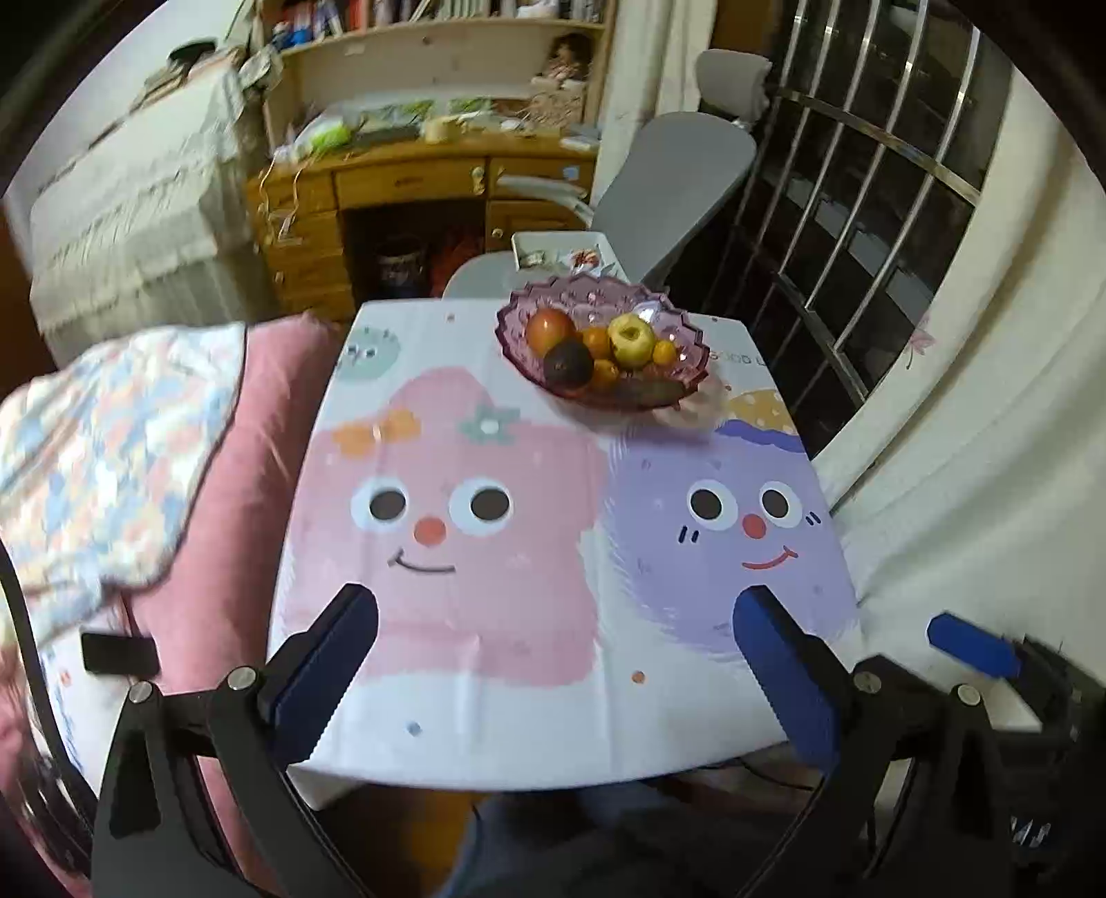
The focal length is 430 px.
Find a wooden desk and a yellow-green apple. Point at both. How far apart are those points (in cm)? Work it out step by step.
Wooden desk: pixel (414, 186), depth ≈ 104.4 cm
Yellow-green apple: pixel (631, 339), depth ≈ 53.3 cm
Gap across the image ≈ 86.9 cm
Depth gap = 104.4 - 53.3 = 51.1 cm
Distance = sqrt(gap across the image^2 + depth gap^2) = sqrt(86.9^2 + 51.1^2) = 100.8 cm
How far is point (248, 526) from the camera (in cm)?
54.3
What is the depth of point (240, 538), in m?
0.53
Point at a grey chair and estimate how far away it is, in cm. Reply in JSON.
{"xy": [678, 180], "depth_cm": 67.2}
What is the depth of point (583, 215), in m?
1.01
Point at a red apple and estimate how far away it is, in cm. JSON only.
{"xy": [549, 330], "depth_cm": 49.0}
